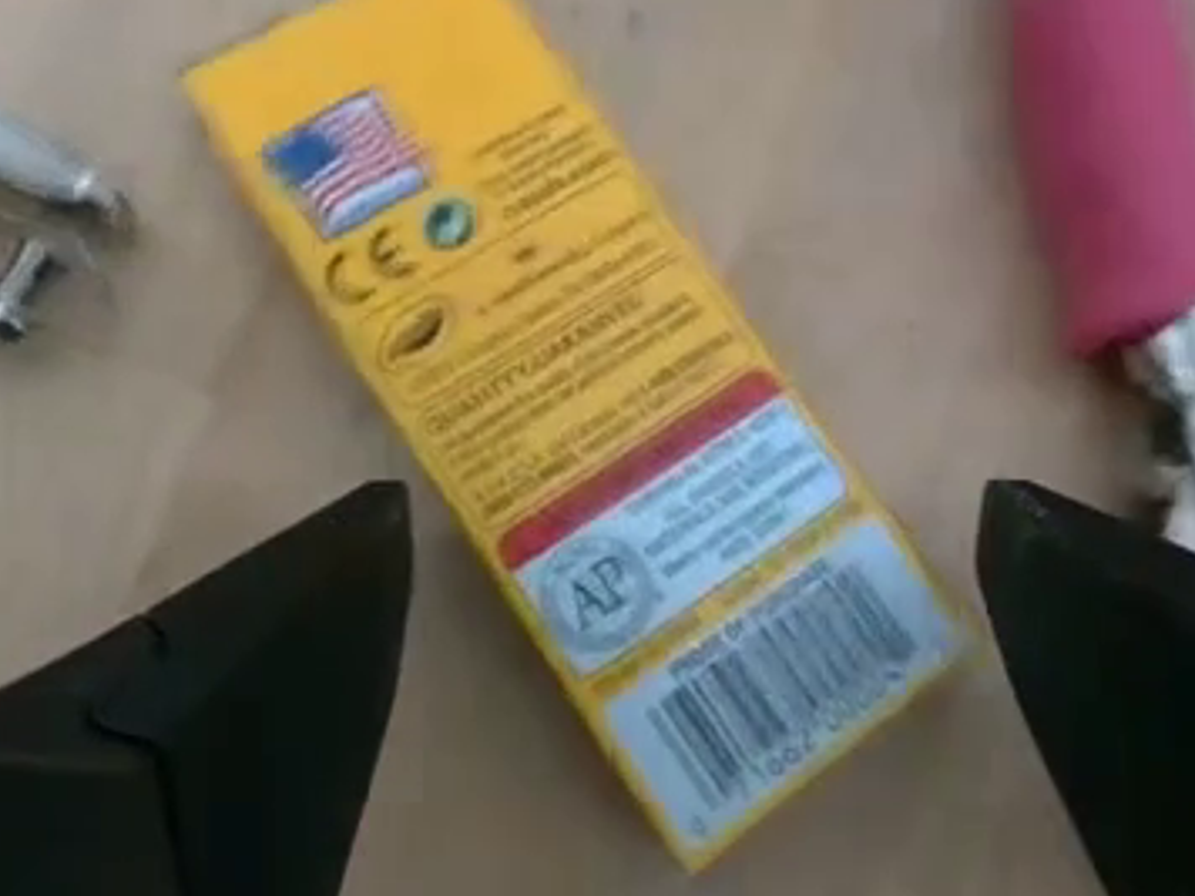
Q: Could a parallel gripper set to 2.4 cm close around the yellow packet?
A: no
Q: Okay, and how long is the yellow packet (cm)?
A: 9.6 cm
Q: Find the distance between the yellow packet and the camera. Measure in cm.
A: 11.0 cm
